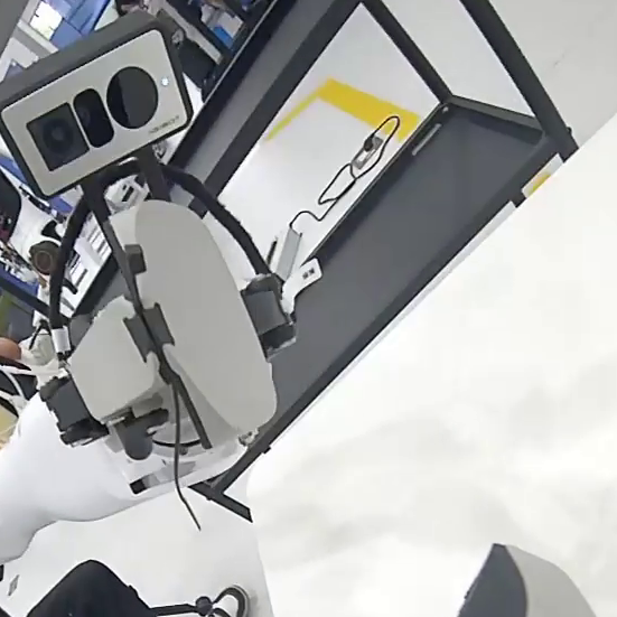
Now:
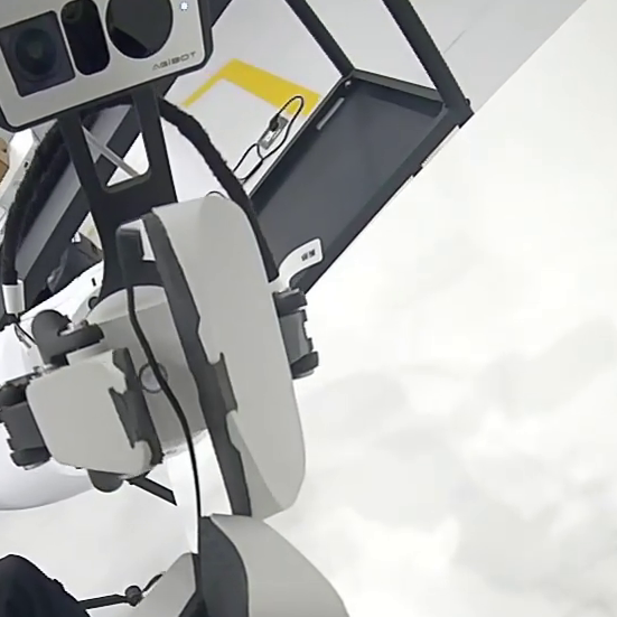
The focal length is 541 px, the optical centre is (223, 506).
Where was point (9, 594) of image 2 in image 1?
[86, 597]
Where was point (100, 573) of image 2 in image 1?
[172, 582]
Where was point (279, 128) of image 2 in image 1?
[374, 148]
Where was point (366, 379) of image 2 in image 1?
[446, 417]
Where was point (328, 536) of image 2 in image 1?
[400, 569]
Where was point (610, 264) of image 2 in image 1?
out of view
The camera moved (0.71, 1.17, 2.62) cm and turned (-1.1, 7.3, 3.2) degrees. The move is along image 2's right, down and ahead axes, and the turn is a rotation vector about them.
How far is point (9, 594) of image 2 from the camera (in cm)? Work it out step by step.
In image 1: (86, 597)
Lens distortion: small
Corrected for the turn = (86, 597) rotated by (1.1, -7.3, -3.2) degrees = (16, 600)
Parallax in x = 16 - 9 = 7 px, too small to triangulate
Estimated depth ≈ 120.5 cm
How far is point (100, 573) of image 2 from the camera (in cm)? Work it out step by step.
In image 1: (172, 582)
Lens distortion: small
Corrected for the turn = (172, 582) rotated by (1.1, -7.3, -3.2) degrees = (106, 578)
Parallax in x = 106 - 100 = 6 px, too small to triangulate
Estimated depth ≈ 187.4 cm
